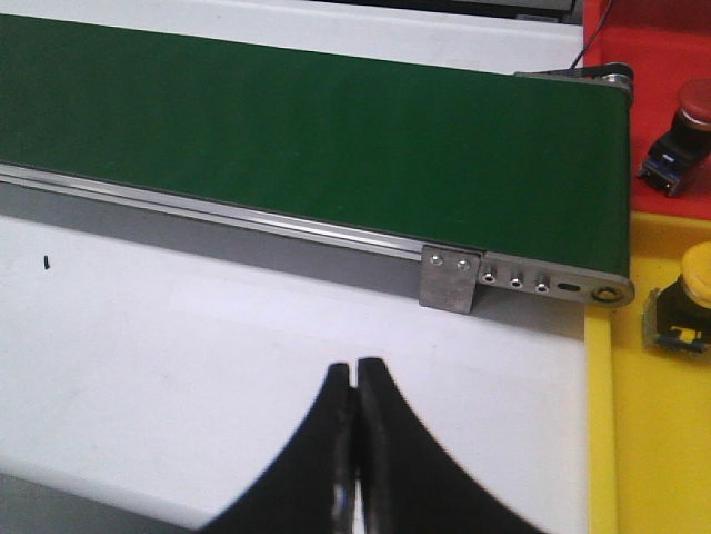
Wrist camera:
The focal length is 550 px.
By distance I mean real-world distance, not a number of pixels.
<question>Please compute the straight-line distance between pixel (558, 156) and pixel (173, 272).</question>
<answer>0.270 m</answer>
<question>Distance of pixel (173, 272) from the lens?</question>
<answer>0.395 m</answer>
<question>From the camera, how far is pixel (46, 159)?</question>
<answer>0.366 m</answer>
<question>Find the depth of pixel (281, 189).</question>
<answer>0.336 m</answer>
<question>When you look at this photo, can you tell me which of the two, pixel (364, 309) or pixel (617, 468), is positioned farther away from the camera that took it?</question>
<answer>pixel (364, 309)</answer>
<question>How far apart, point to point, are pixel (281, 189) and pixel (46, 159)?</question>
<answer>0.164 m</answer>
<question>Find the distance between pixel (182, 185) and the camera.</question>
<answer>0.343 m</answer>
